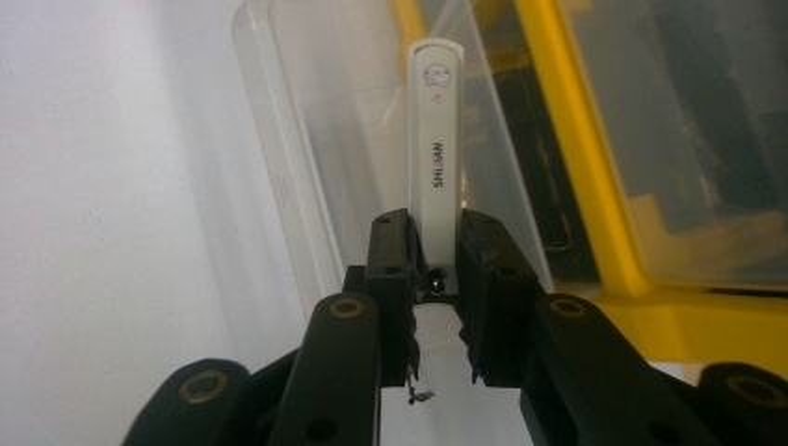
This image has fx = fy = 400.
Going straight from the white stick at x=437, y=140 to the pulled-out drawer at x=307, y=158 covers 5 centimeters.
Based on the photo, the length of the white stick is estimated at 5 centimeters.
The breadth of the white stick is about 1 centimeter.
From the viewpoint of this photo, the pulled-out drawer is 12 centimeters away.
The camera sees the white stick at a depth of 9 centimeters.
